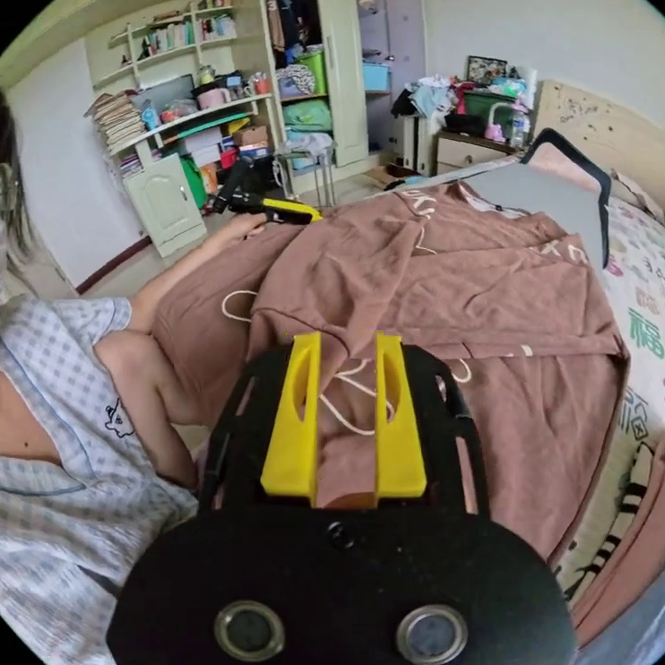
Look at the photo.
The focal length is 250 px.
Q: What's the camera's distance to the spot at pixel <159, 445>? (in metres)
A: about 0.369m
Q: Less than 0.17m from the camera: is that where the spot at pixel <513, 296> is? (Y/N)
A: N
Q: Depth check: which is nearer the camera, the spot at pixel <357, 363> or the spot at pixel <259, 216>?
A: the spot at pixel <357, 363>
